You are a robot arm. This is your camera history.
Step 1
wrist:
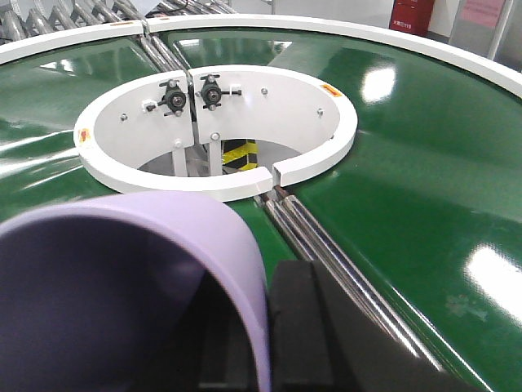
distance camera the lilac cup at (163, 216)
10.2 cm
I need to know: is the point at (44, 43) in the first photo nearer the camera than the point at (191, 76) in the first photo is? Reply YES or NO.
NO
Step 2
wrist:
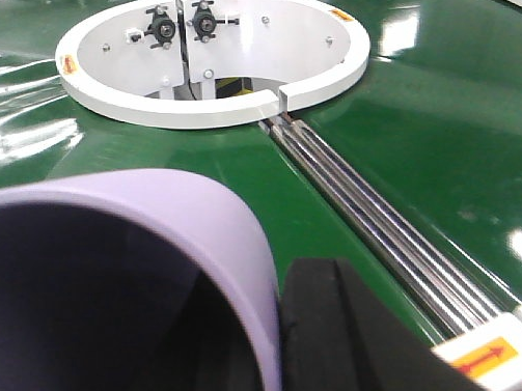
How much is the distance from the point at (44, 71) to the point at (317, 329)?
107.0 cm
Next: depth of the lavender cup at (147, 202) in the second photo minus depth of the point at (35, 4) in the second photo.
-119.6 cm
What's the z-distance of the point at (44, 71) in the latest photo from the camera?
102.6 cm
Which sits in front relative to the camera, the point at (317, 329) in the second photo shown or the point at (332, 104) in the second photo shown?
the point at (317, 329) in the second photo shown
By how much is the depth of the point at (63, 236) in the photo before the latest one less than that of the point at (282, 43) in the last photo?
117.0 cm
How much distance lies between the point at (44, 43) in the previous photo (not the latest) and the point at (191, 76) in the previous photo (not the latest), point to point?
58.9 cm
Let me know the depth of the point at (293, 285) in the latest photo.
10.2 cm
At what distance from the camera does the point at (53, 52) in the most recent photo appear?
108.7 cm
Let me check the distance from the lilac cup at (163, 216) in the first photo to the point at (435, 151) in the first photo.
89.9 cm
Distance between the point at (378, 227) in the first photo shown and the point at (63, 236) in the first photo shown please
63.0 cm
